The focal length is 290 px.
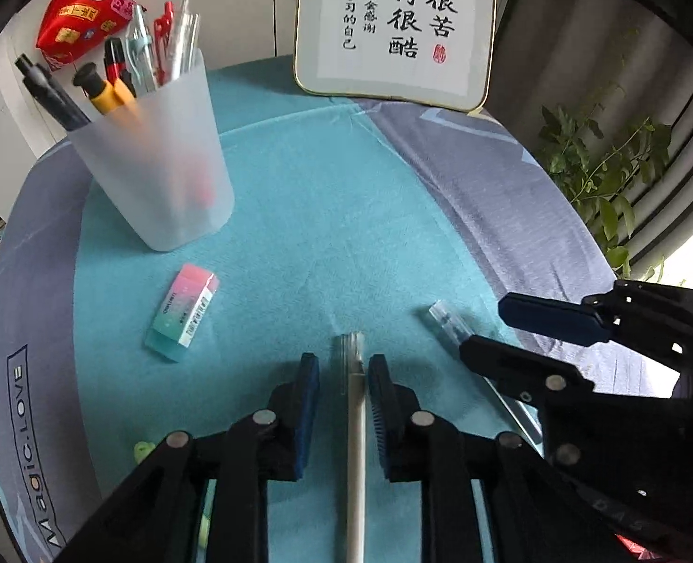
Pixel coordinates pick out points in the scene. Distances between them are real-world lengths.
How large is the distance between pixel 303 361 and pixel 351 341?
0.028 meters

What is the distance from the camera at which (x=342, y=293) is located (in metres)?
0.143

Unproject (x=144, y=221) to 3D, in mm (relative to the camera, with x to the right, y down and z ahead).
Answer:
(-105, -32, 122)

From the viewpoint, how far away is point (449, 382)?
126mm

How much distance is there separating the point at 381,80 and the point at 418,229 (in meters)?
0.166

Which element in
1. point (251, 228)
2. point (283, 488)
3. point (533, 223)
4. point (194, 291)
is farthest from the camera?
point (533, 223)

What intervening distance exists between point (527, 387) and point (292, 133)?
0.217m

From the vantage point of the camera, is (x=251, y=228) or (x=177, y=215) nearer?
(x=177, y=215)

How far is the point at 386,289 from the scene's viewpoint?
0.479ft

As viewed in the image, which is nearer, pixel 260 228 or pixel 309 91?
pixel 260 228

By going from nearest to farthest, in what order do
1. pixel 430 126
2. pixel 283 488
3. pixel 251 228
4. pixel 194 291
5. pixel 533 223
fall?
1. pixel 283 488
2. pixel 194 291
3. pixel 251 228
4. pixel 533 223
5. pixel 430 126

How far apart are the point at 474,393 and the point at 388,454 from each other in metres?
0.078

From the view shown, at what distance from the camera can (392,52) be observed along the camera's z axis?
7.93 inches

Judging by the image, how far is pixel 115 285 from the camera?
132 millimetres

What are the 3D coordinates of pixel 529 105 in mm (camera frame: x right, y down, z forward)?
(459, -448, 518)

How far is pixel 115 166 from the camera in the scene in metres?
0.085

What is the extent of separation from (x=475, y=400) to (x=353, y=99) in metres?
0.255

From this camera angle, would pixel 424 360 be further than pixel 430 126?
No

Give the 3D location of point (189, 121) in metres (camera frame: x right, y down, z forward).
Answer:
(-0.065, -0.067, 0.094)

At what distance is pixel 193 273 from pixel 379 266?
0.316 feet

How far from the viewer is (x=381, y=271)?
150 mm

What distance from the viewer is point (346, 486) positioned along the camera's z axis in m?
0.101

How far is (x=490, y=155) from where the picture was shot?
0.694ft
